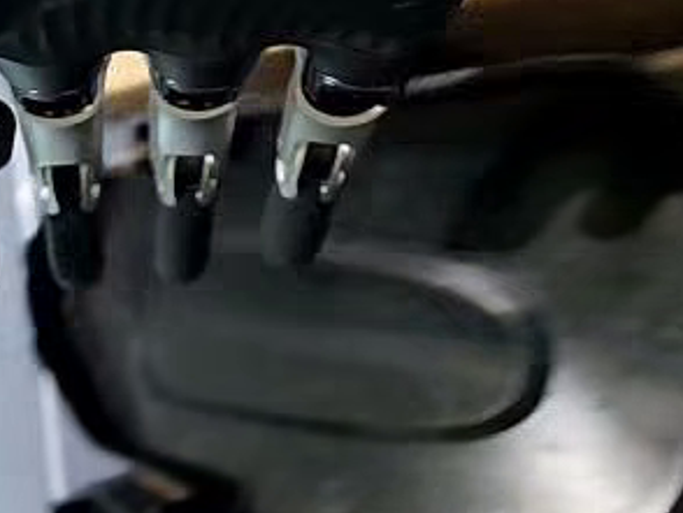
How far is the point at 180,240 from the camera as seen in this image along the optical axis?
171mm

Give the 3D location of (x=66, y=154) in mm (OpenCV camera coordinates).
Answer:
(-54, -21, 144)

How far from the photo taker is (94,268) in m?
0.174

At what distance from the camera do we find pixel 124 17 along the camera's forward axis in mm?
75

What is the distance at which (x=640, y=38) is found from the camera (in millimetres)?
206

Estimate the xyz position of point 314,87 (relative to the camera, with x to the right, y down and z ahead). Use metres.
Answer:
(-0.005, -0.027, 0.130)

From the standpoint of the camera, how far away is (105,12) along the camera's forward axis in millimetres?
73

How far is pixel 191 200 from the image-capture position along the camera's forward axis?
0.164 meters

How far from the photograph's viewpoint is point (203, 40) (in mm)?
82

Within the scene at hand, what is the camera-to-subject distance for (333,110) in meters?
0.138

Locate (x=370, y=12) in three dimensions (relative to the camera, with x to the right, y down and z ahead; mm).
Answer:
(2, -25, 87)

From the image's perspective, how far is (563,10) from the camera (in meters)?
0.203
